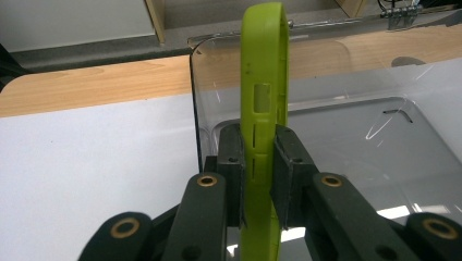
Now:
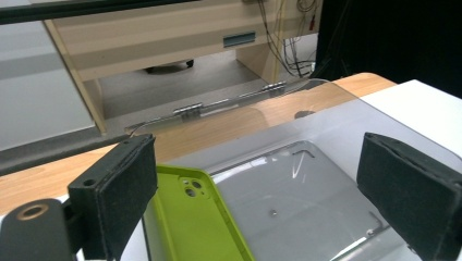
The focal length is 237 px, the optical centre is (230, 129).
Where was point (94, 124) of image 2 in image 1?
[154, 32]
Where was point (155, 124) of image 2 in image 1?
[223, 40]
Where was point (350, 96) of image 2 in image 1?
out of view
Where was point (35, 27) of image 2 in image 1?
out of view
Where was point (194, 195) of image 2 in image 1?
hidden
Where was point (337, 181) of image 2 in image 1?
[437, 160]
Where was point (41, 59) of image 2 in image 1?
out of view
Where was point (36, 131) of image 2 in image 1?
[102, 30]
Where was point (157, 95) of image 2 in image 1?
[219, 10]
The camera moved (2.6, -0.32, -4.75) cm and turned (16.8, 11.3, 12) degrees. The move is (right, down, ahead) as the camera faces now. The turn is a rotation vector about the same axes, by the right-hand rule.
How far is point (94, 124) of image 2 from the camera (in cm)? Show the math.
Match in image 1: (154, 32)
Lens distortion: small
Corrected for the turn = (154, 32) rotated by (-16.8, -11.3, -12) degrees = (93, 124)
Parallax in x = 93 - 94 = -1 px, too small to triangulate
Estimated depth ≈ 133.1 cm
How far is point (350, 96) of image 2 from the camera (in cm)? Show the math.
Match in image 1: out of view, so can't triangulate
Estimated depth ≈ 25.5 cm
